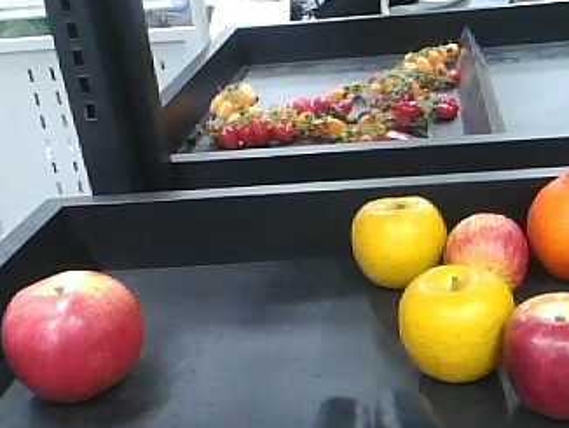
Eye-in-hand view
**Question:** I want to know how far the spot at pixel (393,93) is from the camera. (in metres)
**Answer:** Roughly 1.224m.

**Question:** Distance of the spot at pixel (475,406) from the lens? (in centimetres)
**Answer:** Roughly 57.6cm.

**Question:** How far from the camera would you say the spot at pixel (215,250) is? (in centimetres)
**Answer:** Roughly 84.5cm.

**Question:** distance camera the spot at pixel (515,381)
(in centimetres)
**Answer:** Roughly 54.6cm.

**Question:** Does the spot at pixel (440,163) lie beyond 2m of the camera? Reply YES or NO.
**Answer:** NO.

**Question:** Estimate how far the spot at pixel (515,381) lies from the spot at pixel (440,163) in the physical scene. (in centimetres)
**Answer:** Roughly 37.9cm.

